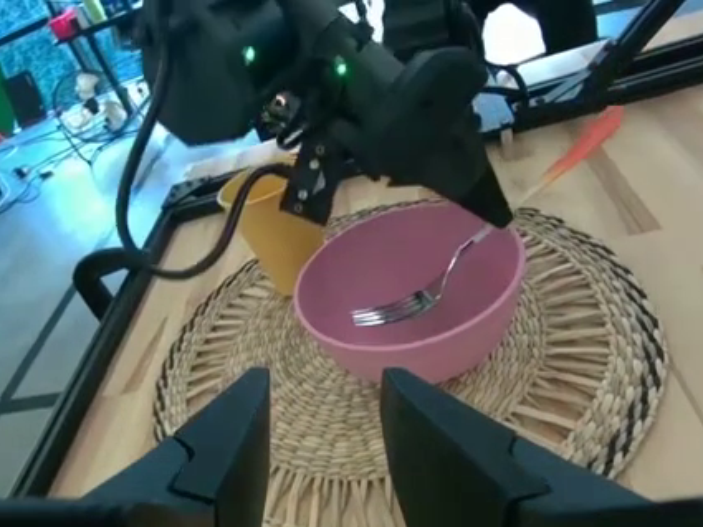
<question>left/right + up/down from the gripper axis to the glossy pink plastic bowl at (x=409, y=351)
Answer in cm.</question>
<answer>You'd move 6.3 cm to the right and 7.5 cm down.</answer>
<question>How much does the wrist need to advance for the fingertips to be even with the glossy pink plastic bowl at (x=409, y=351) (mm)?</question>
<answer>180 mm along the approach axis.</answer>
